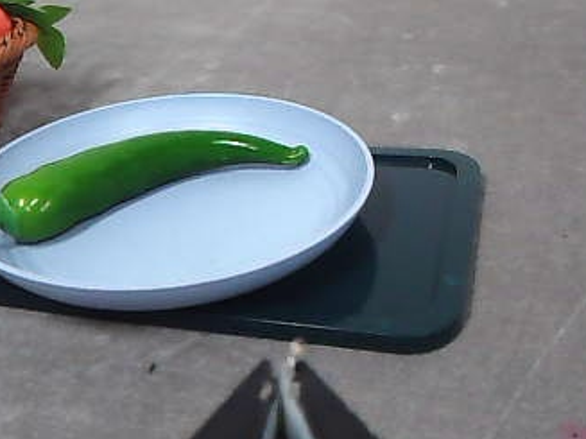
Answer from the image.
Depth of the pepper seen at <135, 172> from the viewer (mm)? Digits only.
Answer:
407
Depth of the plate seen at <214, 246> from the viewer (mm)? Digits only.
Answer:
375
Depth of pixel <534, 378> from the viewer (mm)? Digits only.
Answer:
300
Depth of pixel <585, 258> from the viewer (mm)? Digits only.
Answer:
360
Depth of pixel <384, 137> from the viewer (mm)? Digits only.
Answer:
475
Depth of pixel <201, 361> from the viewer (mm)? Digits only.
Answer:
318
